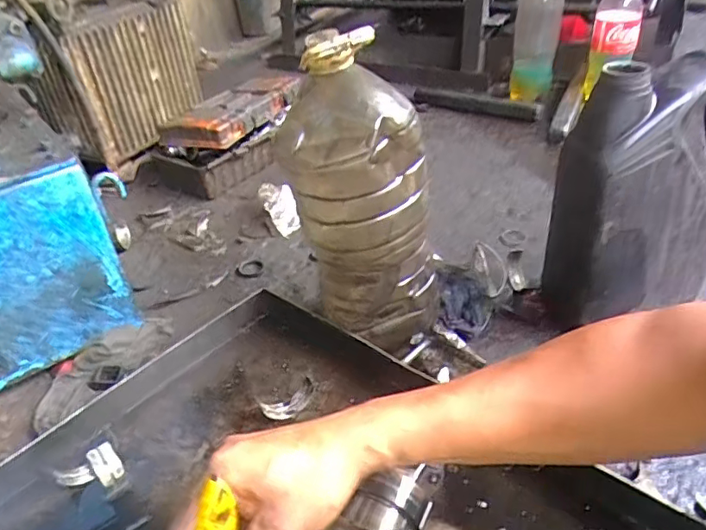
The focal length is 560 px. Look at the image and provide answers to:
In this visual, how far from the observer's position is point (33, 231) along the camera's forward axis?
664 mm

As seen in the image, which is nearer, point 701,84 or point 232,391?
point 701,84

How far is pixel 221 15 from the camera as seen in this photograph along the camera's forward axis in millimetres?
2383

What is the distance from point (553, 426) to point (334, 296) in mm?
427

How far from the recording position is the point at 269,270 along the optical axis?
95.8 cm

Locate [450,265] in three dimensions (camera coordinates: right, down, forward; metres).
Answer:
(0.147, 0.001, 0.837)

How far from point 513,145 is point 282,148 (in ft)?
2.759

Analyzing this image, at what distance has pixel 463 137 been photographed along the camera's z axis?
131.4 centimetres

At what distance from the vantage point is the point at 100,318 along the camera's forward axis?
0.771 metres

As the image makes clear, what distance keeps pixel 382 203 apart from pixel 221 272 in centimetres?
45.8

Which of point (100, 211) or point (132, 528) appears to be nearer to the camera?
point (132, 528)

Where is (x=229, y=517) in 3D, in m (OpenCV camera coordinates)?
(-0.070, 0.142, 0.315)

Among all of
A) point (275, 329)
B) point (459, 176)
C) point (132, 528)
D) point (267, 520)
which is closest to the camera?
point (267, 520)

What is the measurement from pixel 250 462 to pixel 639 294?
0.611m

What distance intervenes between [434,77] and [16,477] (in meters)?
1.375

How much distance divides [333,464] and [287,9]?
198.7 cm

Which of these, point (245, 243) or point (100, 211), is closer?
point (100, 211)

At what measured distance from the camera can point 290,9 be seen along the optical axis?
6.574 ft

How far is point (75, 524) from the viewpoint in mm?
598

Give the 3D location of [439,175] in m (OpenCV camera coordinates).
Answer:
(0.175, -0.180, 1.126)

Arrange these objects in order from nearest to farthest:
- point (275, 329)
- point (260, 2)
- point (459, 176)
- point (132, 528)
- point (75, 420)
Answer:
point (132, 528), point (75, 420), point (275, 329), point (459, 176), point (260, 2)

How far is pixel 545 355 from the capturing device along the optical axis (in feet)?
1.092

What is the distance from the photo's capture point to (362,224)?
2.029 feet
